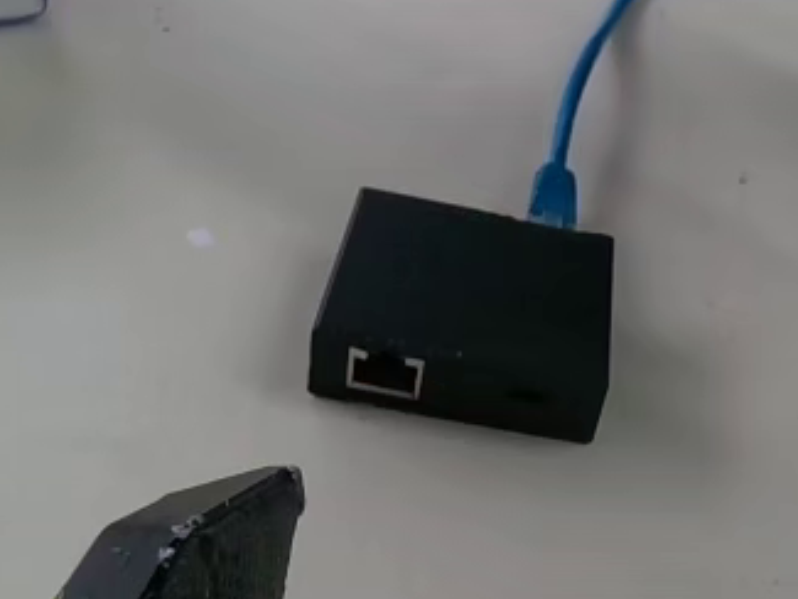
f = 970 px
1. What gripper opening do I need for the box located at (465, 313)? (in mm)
Approximately 54 mm.
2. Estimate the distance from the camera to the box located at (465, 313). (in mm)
Approximately 184 mm.
